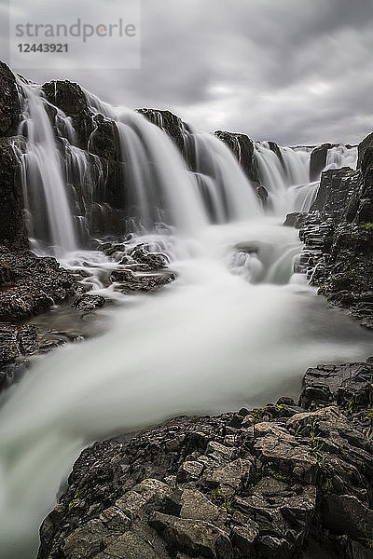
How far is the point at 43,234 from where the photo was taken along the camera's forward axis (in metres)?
14.2

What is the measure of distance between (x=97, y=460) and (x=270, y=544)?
215cm

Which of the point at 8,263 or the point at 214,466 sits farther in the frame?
the point at 8,263

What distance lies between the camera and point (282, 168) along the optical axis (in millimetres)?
30109

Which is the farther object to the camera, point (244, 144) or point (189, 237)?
point (244, 144)

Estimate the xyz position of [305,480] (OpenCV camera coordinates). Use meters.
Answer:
(0.93, 1.57, 2.69)

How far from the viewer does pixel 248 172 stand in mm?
26188

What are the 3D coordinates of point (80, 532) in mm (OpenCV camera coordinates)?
(-749, 1791, 2441)

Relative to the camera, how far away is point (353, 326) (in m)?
7.62

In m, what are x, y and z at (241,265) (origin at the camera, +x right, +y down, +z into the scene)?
(2.12, -0.55, 13.22)

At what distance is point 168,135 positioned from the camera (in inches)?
804

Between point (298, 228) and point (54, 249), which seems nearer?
point (54, 249)

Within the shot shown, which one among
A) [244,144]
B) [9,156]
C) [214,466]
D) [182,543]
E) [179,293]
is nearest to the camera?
[182,543]

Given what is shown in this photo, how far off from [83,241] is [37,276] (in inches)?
209

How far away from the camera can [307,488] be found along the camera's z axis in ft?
8.62

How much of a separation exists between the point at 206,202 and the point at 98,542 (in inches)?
784

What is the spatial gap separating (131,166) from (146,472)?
55.3ft

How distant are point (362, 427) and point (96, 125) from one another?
56.6 feet

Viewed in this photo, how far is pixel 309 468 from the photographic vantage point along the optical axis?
2744 mm

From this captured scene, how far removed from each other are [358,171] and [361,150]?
8669mm

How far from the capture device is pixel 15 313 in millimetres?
7887

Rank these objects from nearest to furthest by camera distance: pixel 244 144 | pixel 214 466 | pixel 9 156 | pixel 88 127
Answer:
pixel 214 466, pixel 9 156, pixel 88 127, pixel 244 144

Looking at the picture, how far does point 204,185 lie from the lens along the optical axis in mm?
21266
